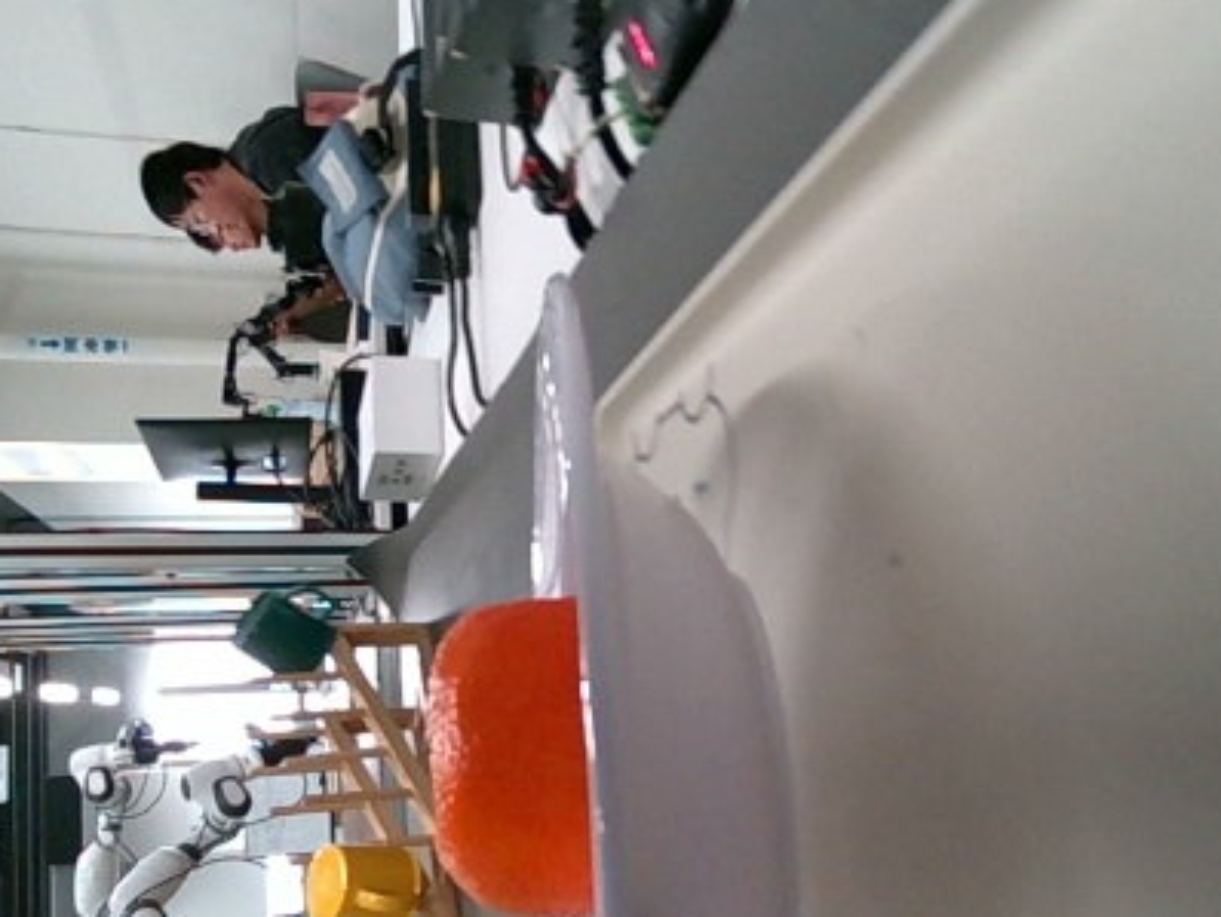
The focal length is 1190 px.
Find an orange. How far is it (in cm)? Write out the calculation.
Position in the image: (504, 691)
Edge pixels: (496, 605), (518, 910)
Apparent size = √((518 - 496)² + (910 - 605)²) = 306 px
Physical size ≈ 5.7 cm
Distance = focal length · physical size / apparent size = 1190 · 5.7 / 306 = 22.2 cm
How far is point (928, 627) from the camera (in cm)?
21.5
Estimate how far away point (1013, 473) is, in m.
0.189
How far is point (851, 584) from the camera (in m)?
0.244
